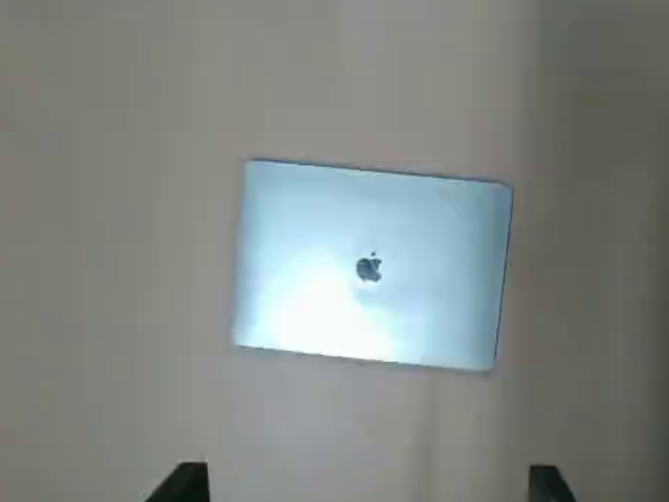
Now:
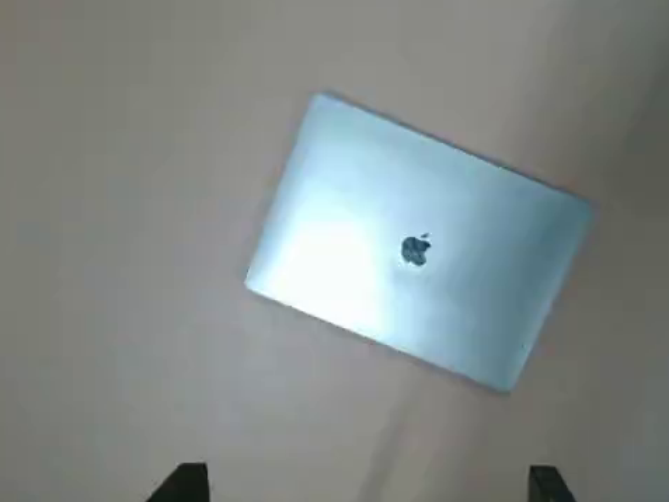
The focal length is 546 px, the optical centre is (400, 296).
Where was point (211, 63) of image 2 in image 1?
[155, 164]
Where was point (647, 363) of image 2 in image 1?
[605, 308]
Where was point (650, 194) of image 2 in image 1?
[557, 159]
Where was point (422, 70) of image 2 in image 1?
[330, 116]
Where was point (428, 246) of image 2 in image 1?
[379, 262]
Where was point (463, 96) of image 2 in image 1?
[370, 126]
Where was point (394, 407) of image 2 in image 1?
[393, 412]
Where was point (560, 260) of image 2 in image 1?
[497, 239]
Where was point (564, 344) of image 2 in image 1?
[526, 312]
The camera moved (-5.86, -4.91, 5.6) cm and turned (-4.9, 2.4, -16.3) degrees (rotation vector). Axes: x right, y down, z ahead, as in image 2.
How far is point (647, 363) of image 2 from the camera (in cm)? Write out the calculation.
In image 1: (605, 308)
Lens distortion: small
With the camera's turn undone = (605, 308) rotated by (4.9, -2.4, 16.3) degrees = (574, 315)
Shift in x = 574 - 647 = -73 px
Pixels from centre = 574 - 400 = 174 px
Depth = (focal length * move right - pixels from centre * move ahead) / shift = (546 * (-5.86) - 174 * 5.6) / (-73) = (-3199.56 - 974.4) / (-73) = -4173.96 / (-73) = 57.2 cm
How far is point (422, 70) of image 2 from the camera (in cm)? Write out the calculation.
In image 1: (330, 116)
Lens distortion: small
With the camera's turn undone = (330, 116) rotated by (4.9, -2.4, 16.3) degrees = (366, 46)
Shift in x = 366 - 422 = -56 px
Pixels from centre = 366 - 400 = -34 px
Depth = (focal length * move right - pixels from centre * move ahead) / shift = (546 * (-5.86) - (-34) * 5.6) / (-56) = (-3199.56 - (-190.4)) / (-56) = -3009.16 / (-56) = 53.7 cm
